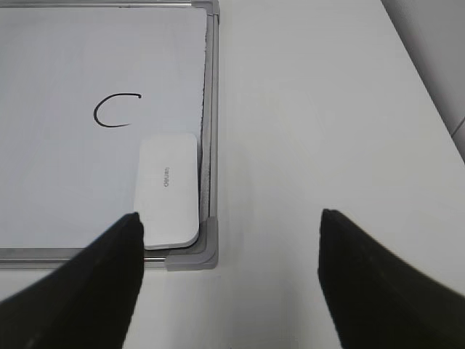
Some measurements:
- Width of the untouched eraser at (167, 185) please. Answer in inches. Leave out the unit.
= 2.4
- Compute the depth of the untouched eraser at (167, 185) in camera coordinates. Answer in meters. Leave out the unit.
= 0.360
